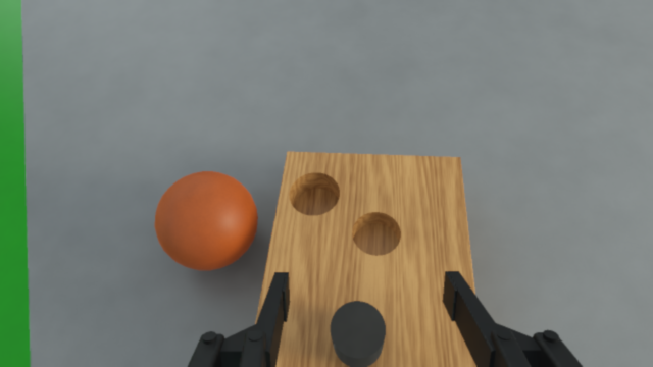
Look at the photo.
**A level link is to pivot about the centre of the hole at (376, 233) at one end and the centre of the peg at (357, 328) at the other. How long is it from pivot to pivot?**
roughly 2.5 inches

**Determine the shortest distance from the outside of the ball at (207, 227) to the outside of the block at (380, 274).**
roughly 0.6 inches

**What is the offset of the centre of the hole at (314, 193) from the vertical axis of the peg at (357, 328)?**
roughly 3.8 inches

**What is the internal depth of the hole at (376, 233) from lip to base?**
roughly 0.6 inches

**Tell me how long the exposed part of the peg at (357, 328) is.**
roughly 1.1 inches

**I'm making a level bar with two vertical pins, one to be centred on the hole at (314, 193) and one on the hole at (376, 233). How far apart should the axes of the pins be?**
roughly 1.9 inches

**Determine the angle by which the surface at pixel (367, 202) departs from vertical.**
roughly 90 deg

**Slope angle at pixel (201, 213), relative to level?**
roughly 24 deg

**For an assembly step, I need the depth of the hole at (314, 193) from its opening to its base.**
roughly 0.8 inches

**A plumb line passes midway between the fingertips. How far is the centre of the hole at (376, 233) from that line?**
roughly 2.0 inches

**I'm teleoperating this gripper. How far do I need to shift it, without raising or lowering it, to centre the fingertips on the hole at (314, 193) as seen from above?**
roughly 3.4 inches

